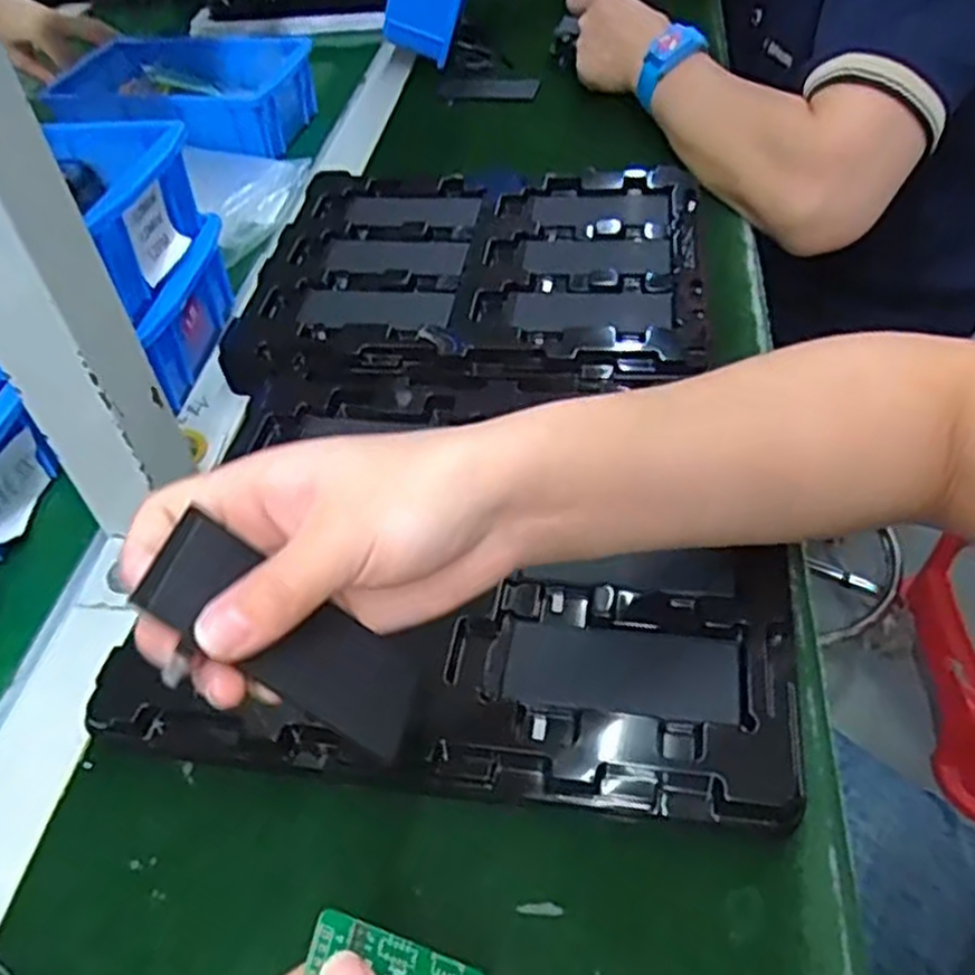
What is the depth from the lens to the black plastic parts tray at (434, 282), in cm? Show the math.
Edge pixels: (229, 324), (706, 315)
Real size parallel to the image plane: about 30.4 cm
Apparent size = sqrt((706 - 229)^2 + (324 - 315)^2) = 477 px
Focal length: about 840 px
Depth = focal length * real size / apparent size = 840 * 30.4 / 477 = 53.5 cm
